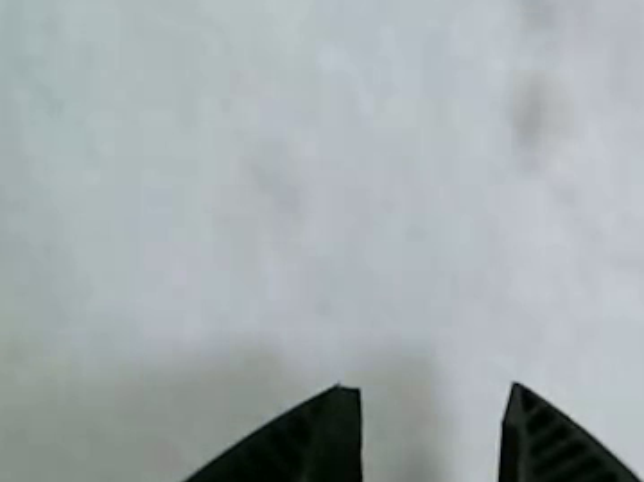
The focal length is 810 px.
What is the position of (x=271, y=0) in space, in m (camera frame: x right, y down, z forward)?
(-0.009, -0.045, 0.159)

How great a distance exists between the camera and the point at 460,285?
144 millimetres

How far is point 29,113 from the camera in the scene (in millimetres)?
161

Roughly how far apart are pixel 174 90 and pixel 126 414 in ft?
0.199

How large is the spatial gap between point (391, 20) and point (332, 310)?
2.21 inches

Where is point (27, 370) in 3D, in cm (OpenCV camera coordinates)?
(-5.3, 2.4, 15.1)

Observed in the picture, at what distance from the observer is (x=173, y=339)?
149mm

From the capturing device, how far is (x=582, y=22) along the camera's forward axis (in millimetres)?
151

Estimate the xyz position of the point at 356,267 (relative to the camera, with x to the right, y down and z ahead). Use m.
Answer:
(0.006, 0.005, 0.147)

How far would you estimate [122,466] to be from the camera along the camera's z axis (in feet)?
0.478

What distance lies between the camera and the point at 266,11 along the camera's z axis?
15.9 cm

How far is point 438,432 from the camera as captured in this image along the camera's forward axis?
5.47 inches

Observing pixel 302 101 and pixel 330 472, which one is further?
pixel 302 101

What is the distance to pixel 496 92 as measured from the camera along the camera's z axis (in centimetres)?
15.0

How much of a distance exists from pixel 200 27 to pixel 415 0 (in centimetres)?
4.1

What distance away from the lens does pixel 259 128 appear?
0.154 m

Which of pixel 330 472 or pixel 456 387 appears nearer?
pixel 330 472

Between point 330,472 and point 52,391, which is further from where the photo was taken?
point 52,391

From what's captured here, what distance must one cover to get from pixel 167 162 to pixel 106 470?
57 millimetres

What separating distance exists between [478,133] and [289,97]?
3.6cm

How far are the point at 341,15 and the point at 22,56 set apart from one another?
6.1 cm
